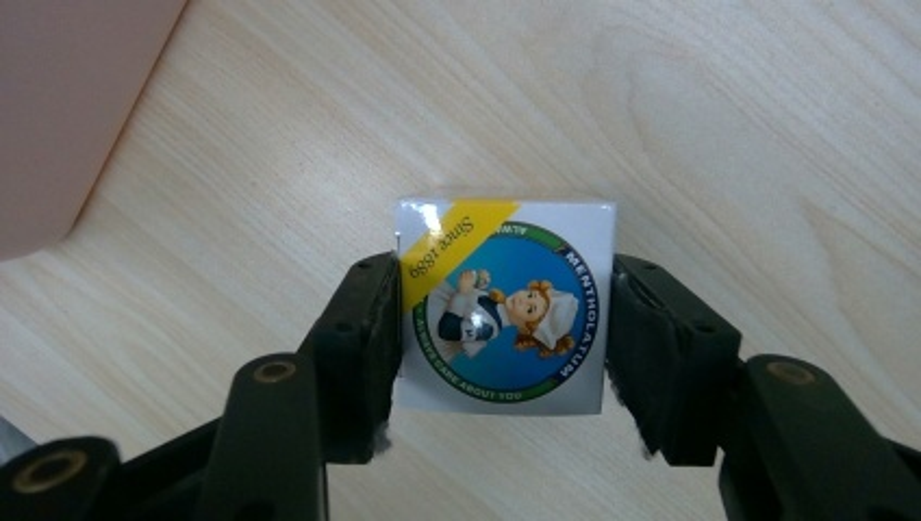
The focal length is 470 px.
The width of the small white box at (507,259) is 36 mm.
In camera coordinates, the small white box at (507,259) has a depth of 80 mm.
